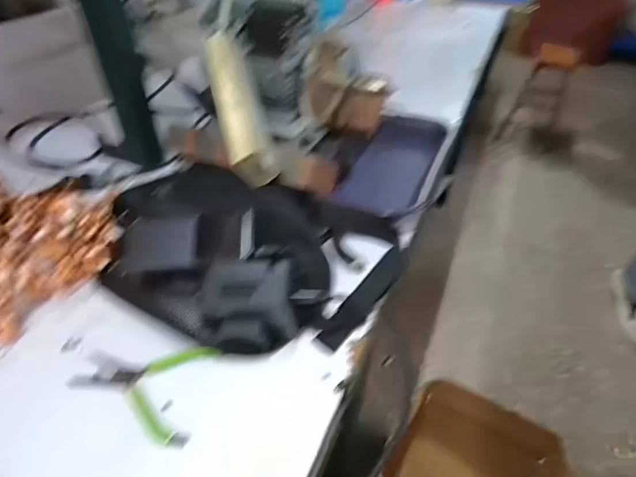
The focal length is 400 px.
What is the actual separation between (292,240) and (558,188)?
1761 mm

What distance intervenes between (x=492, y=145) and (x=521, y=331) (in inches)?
46.98

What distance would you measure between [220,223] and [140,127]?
0.261 meters

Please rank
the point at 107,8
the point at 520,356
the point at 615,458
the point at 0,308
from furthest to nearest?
the point at 520,356
the point at 615,458
the point at 107,8
the point at 0,308

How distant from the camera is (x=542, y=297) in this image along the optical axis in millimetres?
1243

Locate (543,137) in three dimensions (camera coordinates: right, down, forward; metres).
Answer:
(1.126, -0.504, 2.001)

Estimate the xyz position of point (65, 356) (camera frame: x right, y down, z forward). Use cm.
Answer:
(-22.7, 10.6, 36.1)

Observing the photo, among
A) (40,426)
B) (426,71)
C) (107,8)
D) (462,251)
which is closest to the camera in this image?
(40,426)

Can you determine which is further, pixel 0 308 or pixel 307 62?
pixel 307 62

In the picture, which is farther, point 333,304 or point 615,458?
point 615,458

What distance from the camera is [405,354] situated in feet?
3.957

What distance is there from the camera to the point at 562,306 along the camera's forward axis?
47.39 inches

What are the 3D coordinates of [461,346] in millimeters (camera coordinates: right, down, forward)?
(439, 330, 1229)

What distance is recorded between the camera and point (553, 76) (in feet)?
6.266

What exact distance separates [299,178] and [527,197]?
1.574 meters

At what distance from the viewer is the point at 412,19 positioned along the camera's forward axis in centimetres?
132.4

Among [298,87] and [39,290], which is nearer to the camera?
[39,290]

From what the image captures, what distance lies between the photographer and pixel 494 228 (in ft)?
5.260

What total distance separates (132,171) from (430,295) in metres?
1.003

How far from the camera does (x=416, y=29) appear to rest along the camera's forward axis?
1.331 m

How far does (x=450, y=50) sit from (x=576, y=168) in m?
1.102

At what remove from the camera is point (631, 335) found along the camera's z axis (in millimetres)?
1241

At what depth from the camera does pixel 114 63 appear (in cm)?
49.0
